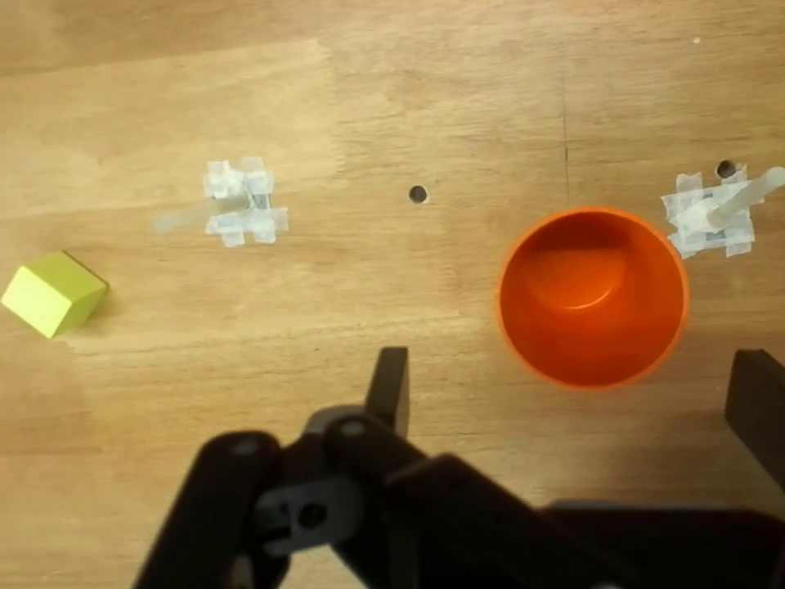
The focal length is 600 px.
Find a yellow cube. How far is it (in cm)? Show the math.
Location: (53, 293)
Edges: (30, 324), (76, 261)
Size in pixels = √((76 - 30)² + (324 - 261)²) = 78 px
True size ≈ 4.2 cm
Depth = focal length · true size / size in pixels = 600 · 4.2 / 78 = 32.3 cm
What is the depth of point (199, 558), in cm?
8.2
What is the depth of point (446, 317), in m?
0.339
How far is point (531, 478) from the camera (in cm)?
35.8
